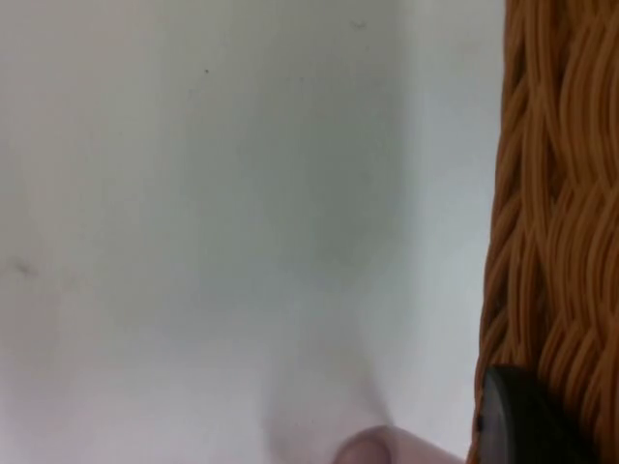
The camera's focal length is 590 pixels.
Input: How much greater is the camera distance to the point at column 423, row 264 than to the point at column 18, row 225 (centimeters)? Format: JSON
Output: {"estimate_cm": 10.5}
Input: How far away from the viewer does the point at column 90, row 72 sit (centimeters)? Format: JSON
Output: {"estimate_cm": 23.4}
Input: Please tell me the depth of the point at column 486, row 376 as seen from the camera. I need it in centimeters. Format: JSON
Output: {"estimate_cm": 13.2}
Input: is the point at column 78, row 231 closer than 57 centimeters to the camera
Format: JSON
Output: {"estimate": true}
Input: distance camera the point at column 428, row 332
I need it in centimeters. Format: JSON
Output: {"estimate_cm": 33.8}
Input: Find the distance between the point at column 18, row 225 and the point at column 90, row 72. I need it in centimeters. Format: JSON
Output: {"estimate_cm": 6.6}
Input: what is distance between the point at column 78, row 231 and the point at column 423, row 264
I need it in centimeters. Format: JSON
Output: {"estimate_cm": 18.2}
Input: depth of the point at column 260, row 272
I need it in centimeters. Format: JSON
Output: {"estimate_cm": 28.0}
